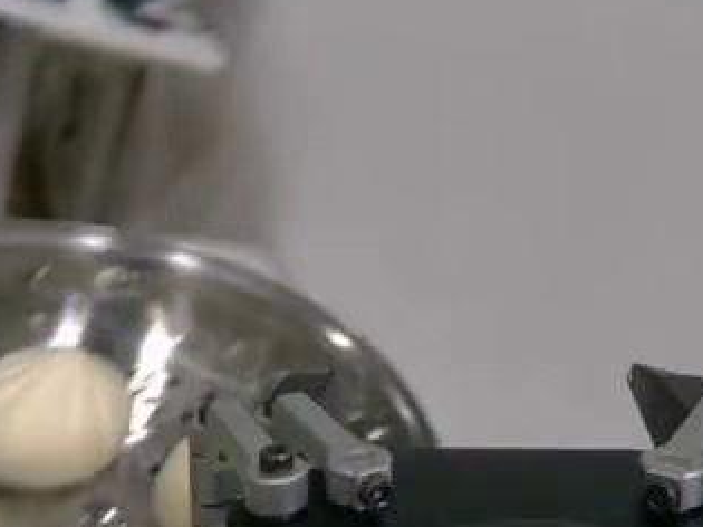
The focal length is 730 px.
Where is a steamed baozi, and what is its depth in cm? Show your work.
Pixel: (43, 414)
Edge pixels: (36, 492), (47, 348)
Size in the image = sqrt((47 - 36)**2 + (492 - 348)**2) = 144 px
Real size ~ 6.6 cm
Distance from the camera = focal length * real size / size in the image = 730 * 6.6 / 144 = 33.5 cm
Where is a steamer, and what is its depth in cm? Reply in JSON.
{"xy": [295, 351], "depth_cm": 43.7}
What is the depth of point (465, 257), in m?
0.678
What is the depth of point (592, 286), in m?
0.556
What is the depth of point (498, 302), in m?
0.635
